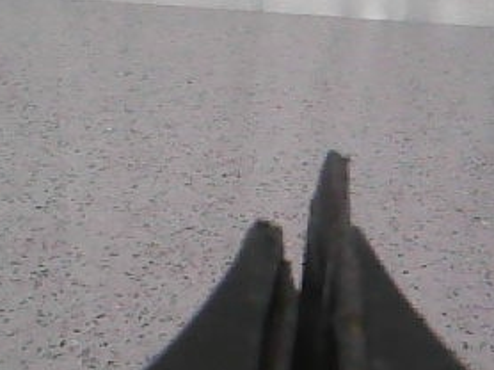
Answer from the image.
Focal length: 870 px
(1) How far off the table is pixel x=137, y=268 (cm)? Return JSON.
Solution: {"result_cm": 0.0}
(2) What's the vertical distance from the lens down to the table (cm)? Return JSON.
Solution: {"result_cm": 17.1}
